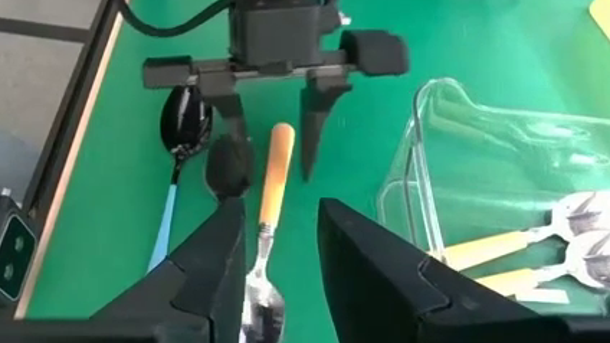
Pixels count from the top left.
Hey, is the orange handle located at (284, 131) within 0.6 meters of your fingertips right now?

yep

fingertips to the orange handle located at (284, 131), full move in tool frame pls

right 0.017 meters, down 0.067 meters, forward 0.254 meters

